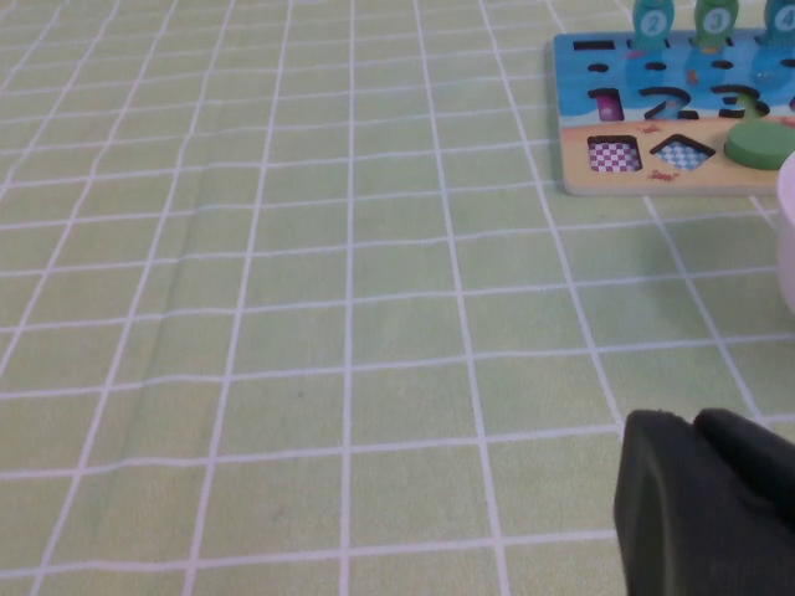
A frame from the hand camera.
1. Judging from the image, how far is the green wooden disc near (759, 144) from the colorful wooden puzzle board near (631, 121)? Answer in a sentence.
It comes to 6.8 cm.
